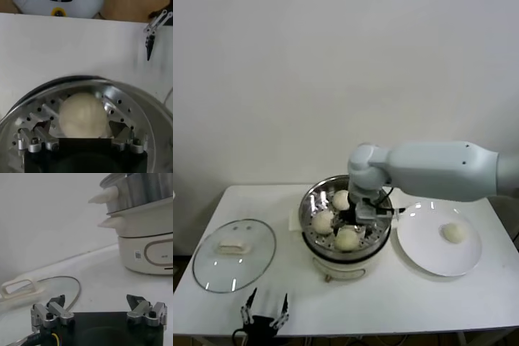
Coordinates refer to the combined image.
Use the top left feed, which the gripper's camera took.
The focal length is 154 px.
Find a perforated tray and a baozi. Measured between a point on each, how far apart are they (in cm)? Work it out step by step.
Perforated tray: pixel (128, 110), depth ≈ 27.3 cm
Baozi: pixel (82, 113), depth ≈ 21.4 cm
Offset across the image ≈ 8.5 cm
Depth offset = 27.3 - 21.4 = 5.9 cm
Distance = sqrt(offset across the image^2 + depth offset^2) = sqrt(8.5^2 + 5.9^2) = 10.3 cm
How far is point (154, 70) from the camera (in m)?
0.426
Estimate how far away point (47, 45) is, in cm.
37.6
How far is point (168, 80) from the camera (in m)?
0.436
